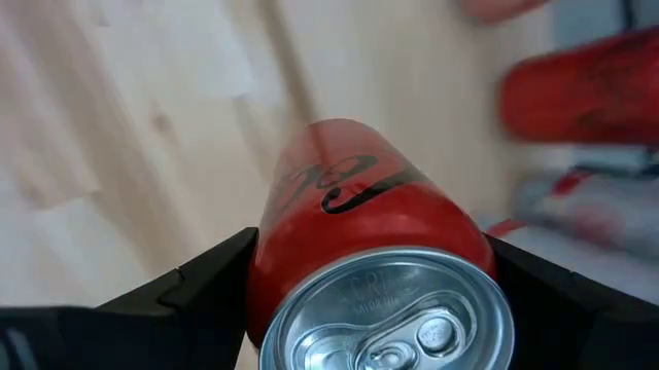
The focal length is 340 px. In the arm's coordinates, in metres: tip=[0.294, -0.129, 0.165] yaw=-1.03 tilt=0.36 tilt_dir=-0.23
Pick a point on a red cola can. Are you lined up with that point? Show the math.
Red cola can: pixel (376, 296)
Going straight down, the gripper lands at: (366, 243)
Offset right in the picture ≈ -0.012 m (measured in the arm's xy plane; from this camera angle, the point appears right of the landing spot)
Offset up in the picture ≈ 0.000 m
Picture right, in the arm's axes = (cos(yaw), sin(yaw)) = (cos(-1.03), sin(-1.03)) = (0.515, -0.857)
Picture up, in the arm's axes = (-sin(yaw), cos(yaw)) = (0.857, 0.515)
Move = offset right * picture right + offset up * picture up = -0.012 * (0.515, -0.857) + 0.000 * (0.857, 0.515) = (-0.006, 0.010) m
New position = tip + move = (0.294, -0.129) + (-0.006, 0.010) = (0.288, -0.119) m
Length of the move = sqrt((-0.006)^2 + 0.010^2) = 0.012 m
Lined up (within 0.02 m)? 0.012 < 0.02, so yes
